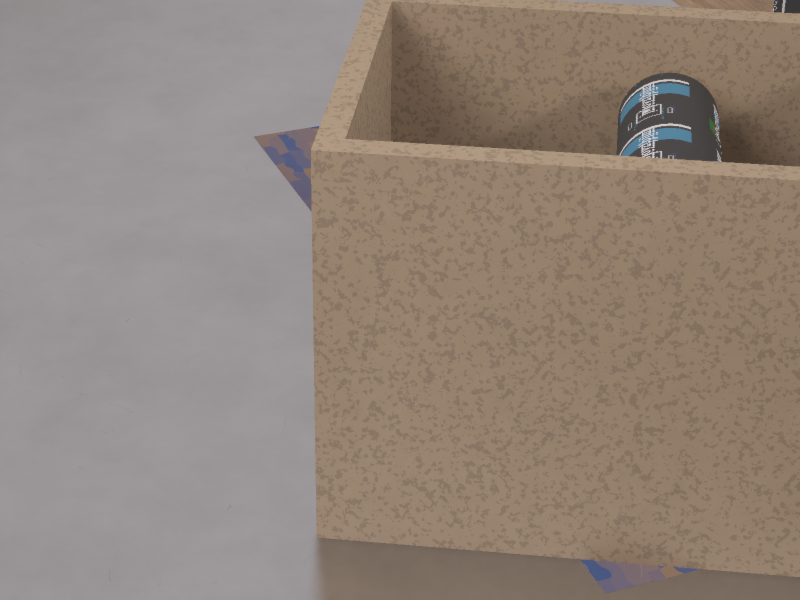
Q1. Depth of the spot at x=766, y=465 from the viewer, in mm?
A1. 946 mm

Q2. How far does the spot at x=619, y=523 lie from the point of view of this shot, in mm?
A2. 974 mm

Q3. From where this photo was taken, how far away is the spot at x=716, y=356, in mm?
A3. 919 mm

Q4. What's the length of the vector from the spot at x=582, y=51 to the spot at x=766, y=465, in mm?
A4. 250 mm

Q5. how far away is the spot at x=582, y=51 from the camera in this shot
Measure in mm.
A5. 1050 mm

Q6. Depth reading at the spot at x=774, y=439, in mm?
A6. 938 mm

